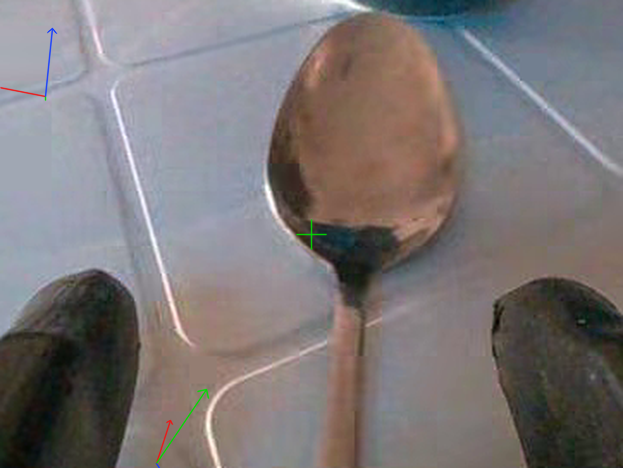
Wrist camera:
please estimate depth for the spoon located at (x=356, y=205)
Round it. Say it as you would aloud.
thirteen centimetres

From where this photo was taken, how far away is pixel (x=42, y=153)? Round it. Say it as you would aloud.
fifteen centimetres

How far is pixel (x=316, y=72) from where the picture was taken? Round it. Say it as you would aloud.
fourteen centimetres

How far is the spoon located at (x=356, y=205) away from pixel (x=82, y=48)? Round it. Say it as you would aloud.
ten centimetres

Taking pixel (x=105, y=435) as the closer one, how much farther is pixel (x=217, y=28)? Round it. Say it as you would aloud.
eleven centimetres

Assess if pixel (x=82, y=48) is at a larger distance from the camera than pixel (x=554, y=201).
yes

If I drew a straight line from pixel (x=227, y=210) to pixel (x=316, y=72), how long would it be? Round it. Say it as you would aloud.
three centimetres

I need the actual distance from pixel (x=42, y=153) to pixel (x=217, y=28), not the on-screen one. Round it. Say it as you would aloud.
seven centimetres

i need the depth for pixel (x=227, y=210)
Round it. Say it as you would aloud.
fourteen centimetres

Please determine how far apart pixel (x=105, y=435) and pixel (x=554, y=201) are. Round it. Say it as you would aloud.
eleven centimetres

